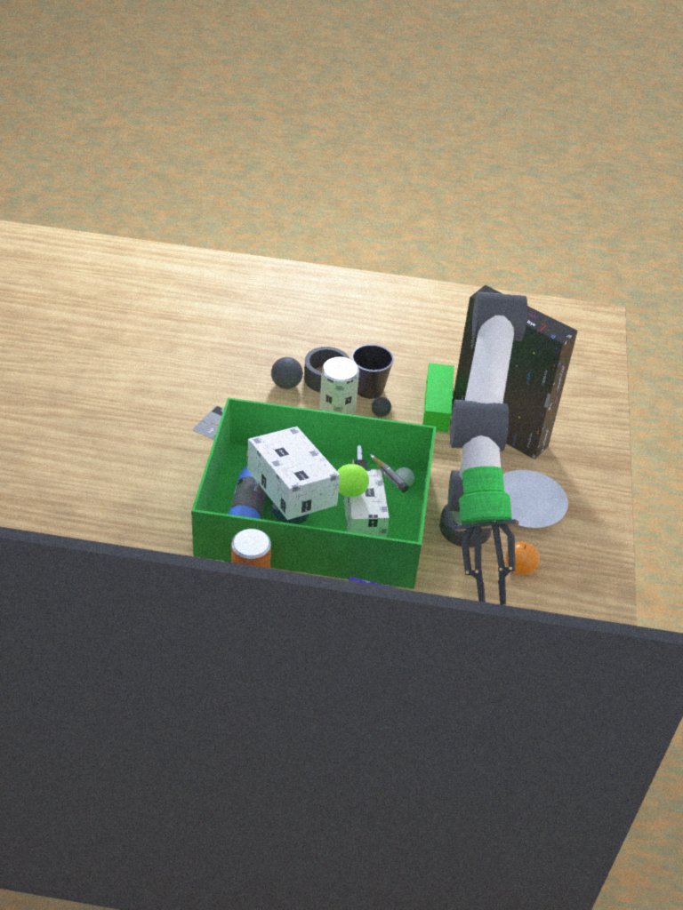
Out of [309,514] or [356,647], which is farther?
[309,514]

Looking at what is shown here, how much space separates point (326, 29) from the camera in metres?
5.45

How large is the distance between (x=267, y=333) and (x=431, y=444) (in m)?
0.57

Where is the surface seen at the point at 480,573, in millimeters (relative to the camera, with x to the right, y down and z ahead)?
(209, 179, 1773)

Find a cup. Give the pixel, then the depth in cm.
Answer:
[372, 369], 247.0 cm

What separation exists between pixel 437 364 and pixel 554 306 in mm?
418

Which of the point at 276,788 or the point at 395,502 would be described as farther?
the point at 395,502

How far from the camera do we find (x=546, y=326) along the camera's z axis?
2.17 m

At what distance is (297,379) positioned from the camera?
95.21 inches

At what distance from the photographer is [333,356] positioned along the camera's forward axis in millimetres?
2489

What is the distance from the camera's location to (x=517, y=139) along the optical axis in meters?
4.83

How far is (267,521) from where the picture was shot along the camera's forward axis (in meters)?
2.02

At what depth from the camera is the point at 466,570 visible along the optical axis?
1780 millimetres

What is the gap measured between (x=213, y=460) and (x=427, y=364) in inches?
23.53

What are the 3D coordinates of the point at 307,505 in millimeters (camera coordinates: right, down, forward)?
(-60, 88, 2065)

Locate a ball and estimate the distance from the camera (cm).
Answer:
(381,406), 237.9 cm

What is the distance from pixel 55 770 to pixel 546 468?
1083 millimetres

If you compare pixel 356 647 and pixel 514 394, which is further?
pixel 514 394

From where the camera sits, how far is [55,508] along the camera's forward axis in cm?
217.7
